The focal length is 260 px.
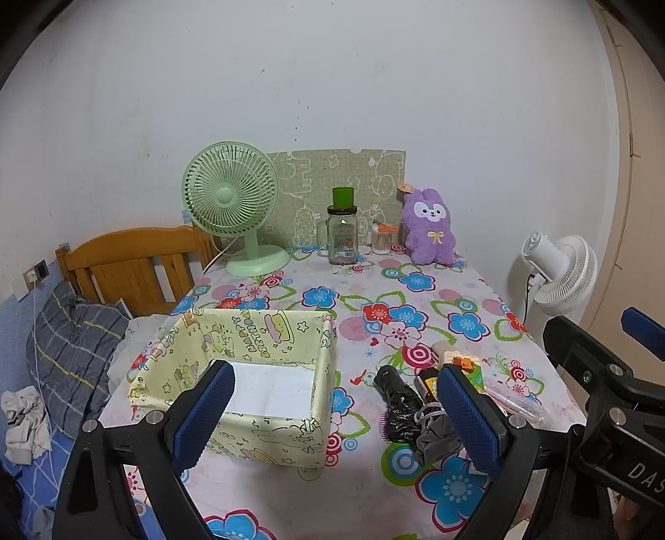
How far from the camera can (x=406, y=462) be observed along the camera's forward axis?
0.696 ft

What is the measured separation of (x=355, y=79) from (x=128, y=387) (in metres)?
0.858

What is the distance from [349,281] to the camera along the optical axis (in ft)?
1.899

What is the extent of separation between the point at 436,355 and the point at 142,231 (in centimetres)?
92.2

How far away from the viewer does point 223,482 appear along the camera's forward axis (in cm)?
18.9

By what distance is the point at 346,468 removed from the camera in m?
0.213

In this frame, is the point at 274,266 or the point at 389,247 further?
the point at 389,247

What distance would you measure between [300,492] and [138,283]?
96.1 cm

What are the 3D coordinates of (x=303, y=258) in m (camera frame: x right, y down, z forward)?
(-0.078, -0.032, 0.708)

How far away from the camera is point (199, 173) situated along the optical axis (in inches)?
18.63

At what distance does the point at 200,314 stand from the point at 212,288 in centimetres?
28.5

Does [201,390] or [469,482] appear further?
[469,482]

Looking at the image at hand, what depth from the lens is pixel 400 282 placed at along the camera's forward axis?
0.565 m

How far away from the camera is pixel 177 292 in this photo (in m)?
0.828

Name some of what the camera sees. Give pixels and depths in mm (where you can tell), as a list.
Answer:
- yellow cartoon-print fabric box [264,367]: 338 mm
- green desk fan [232,206]: 506 mm
- grey drawstring pouch [436,437]: 199 mm
- black plastic bag [395,401]: 256 mm
- purple plush rabbit [429,227]: 635 mm
- plaid pillow [72,354]

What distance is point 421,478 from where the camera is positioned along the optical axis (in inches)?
7.55

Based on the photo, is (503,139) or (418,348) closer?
(418,348)

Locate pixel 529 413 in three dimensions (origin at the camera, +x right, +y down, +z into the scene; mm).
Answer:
(243, 169, 216)
